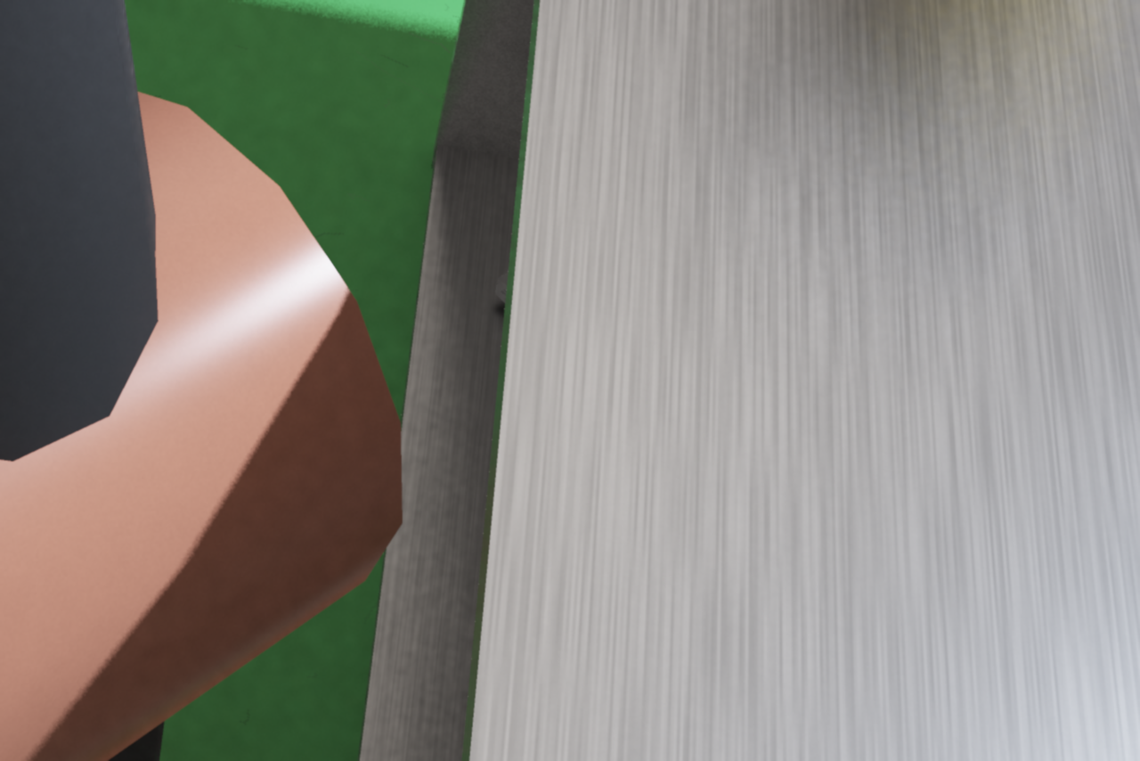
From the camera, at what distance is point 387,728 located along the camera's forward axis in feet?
2.077

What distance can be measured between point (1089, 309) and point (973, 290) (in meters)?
0.019

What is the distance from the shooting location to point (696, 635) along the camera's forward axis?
1.164 ft

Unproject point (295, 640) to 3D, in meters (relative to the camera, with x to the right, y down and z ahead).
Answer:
(-0.069, 0.065, 0.657)

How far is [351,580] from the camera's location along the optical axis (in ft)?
1.474

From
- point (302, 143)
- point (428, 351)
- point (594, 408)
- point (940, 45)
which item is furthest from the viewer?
point (302, 143)

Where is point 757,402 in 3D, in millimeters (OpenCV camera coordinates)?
(28, 3, 386)

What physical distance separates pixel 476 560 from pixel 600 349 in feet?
0.956

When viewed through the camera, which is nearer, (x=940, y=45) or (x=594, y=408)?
(x=594, y=408)

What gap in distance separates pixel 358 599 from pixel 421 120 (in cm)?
18.3

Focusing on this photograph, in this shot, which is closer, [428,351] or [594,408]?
[594,408]

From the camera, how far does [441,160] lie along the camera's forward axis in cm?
76.8

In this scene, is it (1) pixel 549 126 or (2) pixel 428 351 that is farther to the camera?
(2) pixel 428 351

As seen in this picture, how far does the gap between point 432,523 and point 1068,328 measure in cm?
29.6

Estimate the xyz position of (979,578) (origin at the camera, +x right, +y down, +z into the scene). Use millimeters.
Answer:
(58, 28, 371)

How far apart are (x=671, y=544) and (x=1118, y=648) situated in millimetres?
65

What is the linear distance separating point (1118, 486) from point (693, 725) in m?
0.084

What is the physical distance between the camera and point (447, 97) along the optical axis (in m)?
0.759

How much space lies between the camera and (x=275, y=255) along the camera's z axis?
0.414 metres

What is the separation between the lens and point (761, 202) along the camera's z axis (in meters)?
0.415

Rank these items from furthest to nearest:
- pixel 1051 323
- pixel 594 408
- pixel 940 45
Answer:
pixel 940 45
pixel 1051 323
pixel 594 408

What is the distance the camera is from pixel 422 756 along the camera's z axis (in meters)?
0.630

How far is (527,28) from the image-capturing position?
0.738m
